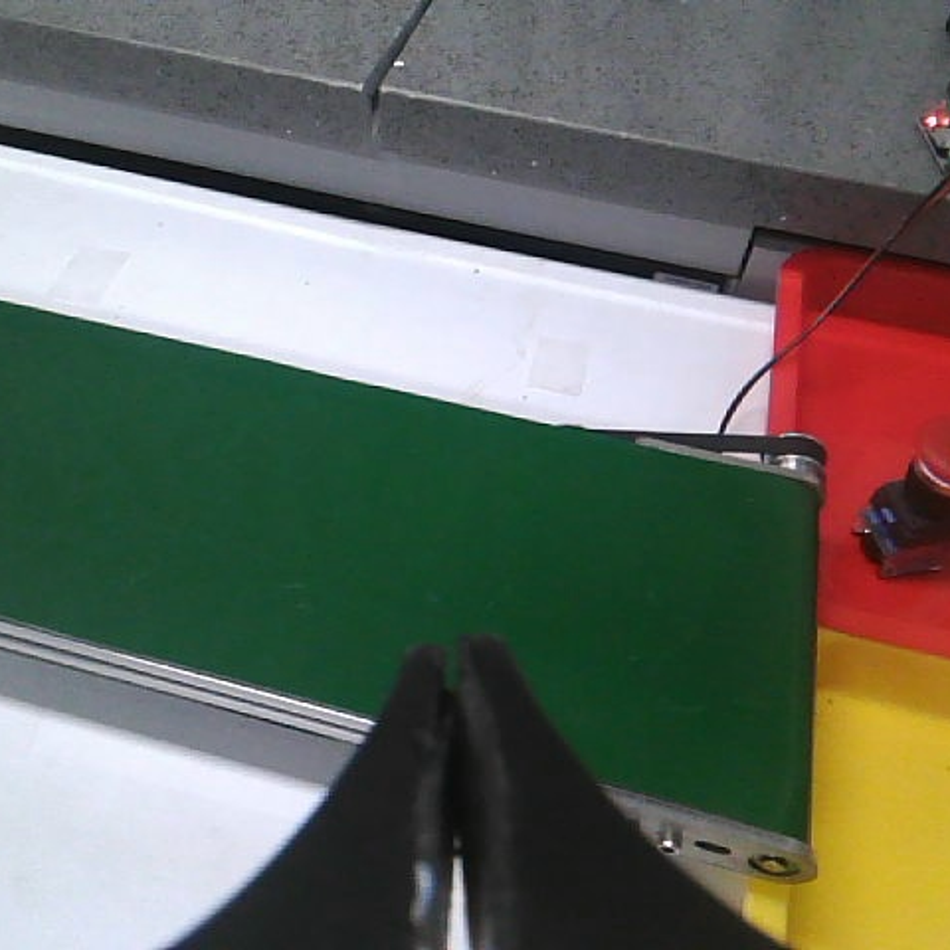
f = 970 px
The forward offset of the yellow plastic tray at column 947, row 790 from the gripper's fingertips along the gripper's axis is 21.5 centimetres.
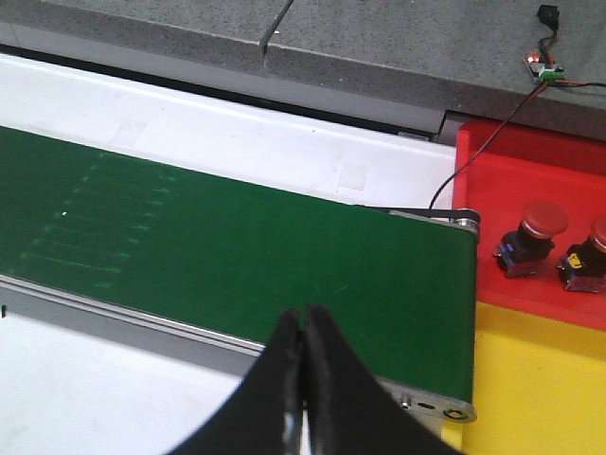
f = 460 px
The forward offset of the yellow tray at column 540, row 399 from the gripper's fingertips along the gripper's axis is 19.9 centimetres.
